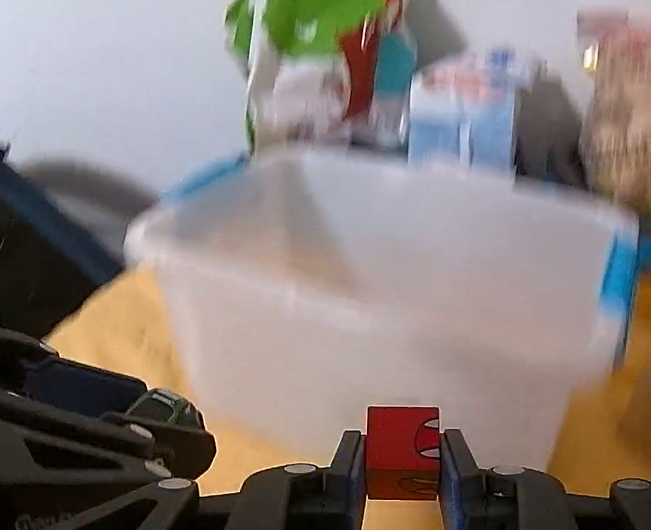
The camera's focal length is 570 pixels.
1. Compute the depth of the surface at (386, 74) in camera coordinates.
56.2 centimeters
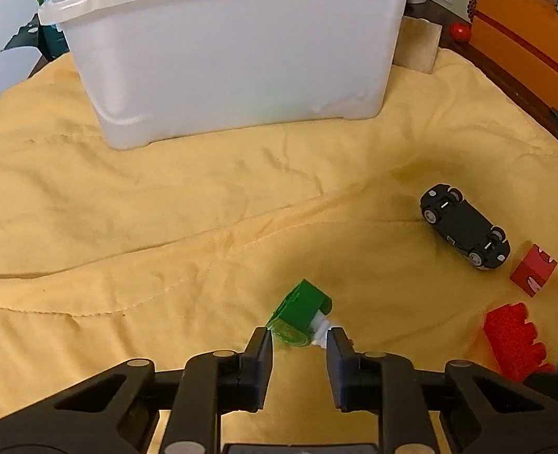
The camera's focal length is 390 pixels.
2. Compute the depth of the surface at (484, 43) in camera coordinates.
44.0 centimeters
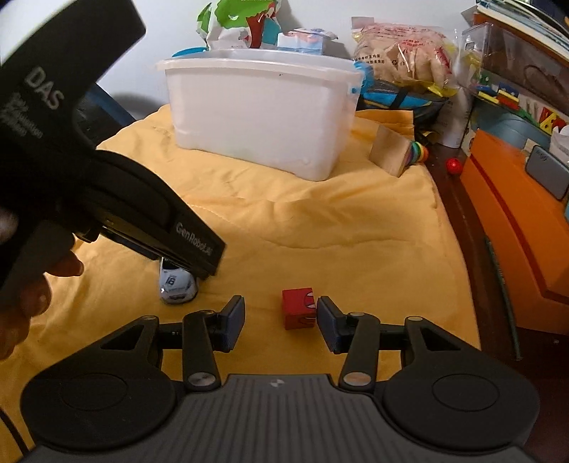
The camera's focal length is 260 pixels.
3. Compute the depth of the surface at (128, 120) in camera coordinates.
65.5 centimeters
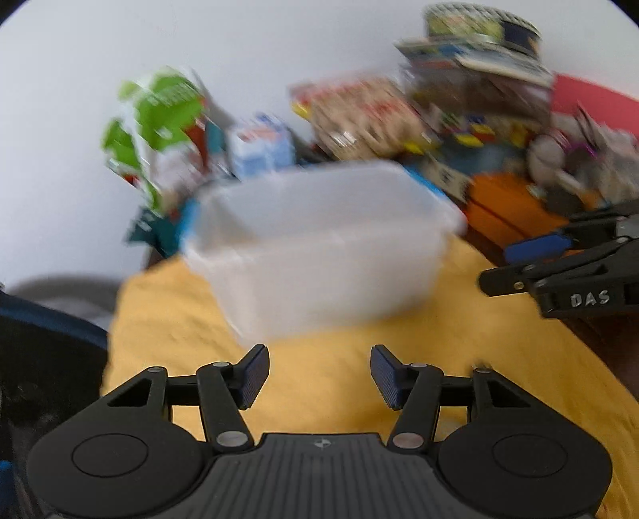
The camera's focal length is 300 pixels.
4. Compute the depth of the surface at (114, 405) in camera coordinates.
6.7 centimeters
